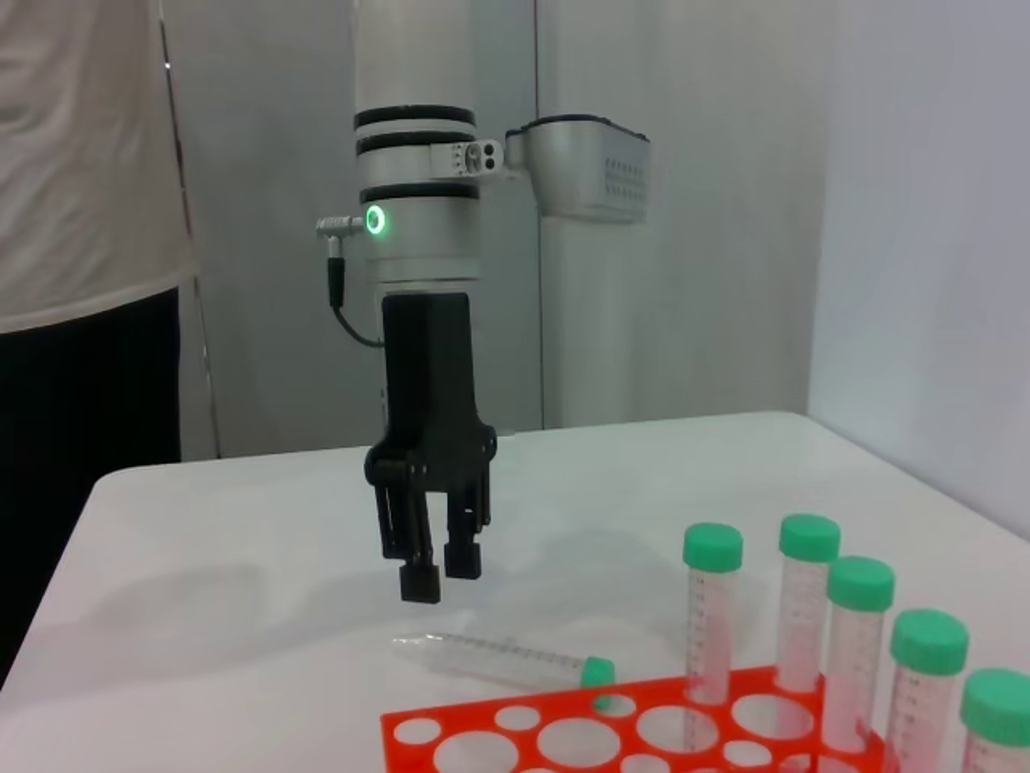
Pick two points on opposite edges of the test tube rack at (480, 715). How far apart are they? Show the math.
Actual span ≈ 16.4 cm
Edges: (382, 719), (819, 719)
Span in pixels = 819 - 382 = 437 px
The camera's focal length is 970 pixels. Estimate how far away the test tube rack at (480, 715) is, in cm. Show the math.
Distance = focal length × actual span / span in pixels = 970 × 16.4 / 437 = 36.4 cm
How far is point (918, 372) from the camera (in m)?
0.757
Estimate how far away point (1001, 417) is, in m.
0.668
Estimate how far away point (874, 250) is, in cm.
80.0
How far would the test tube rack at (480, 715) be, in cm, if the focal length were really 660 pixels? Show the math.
Distance = focal length × actual span / span in pixels = 660 × 16.4 / 437 = 24.8 cm
